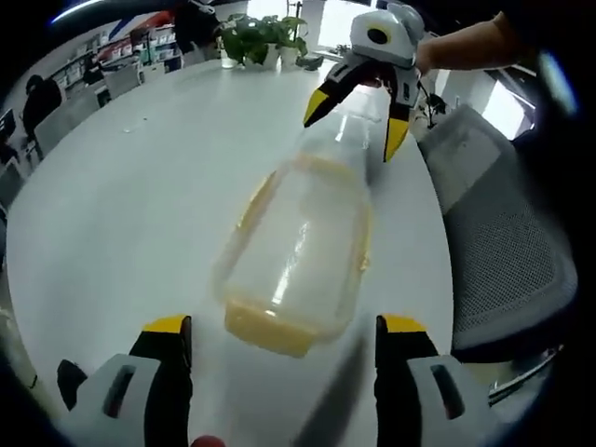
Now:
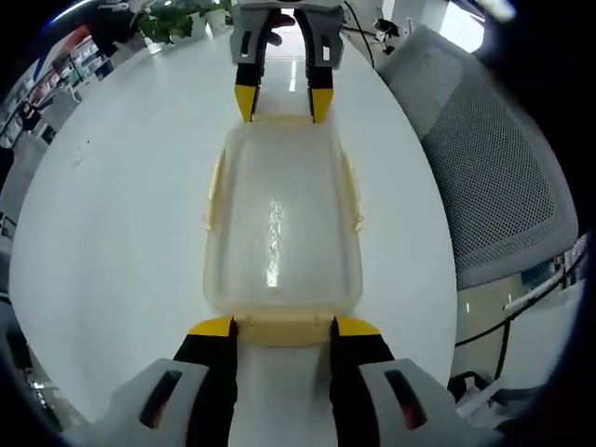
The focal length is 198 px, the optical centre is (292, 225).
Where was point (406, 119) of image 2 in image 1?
[433, 191]
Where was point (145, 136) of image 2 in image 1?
[200, 136]
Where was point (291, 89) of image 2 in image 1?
[338, 140]
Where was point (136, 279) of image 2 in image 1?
[145, 251]
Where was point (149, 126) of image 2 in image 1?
[205, 129]
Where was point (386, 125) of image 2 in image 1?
[415, 192]
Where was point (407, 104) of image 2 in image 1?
[437, 179]
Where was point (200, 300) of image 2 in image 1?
[201, 291]
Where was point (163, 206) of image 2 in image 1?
[197, 199]
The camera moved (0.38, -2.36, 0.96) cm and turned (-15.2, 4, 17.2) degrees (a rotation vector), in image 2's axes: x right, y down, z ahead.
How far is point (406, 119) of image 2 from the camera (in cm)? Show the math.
Match in image 1: (433, 191)
Lens distortion: too large to triangulate
Estimated depth ~ 23.2 cm
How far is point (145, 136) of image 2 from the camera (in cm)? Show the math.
Match in image 1: (200, 136)
Lens distortion: too large to triangulate
Estimated depth ~ 20.6 cm
